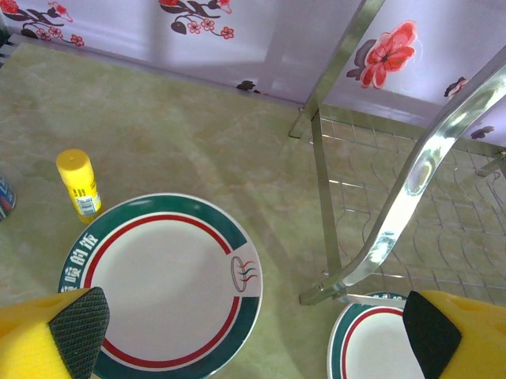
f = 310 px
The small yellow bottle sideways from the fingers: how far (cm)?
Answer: Maybe 16.4 centimeters left.
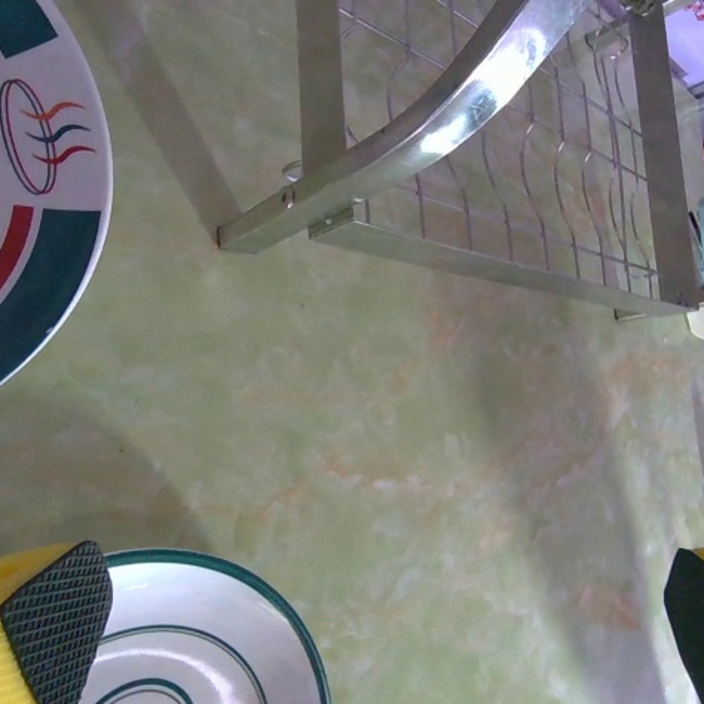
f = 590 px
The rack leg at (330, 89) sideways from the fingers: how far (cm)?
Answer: Maybe 2.5 centimeters left.
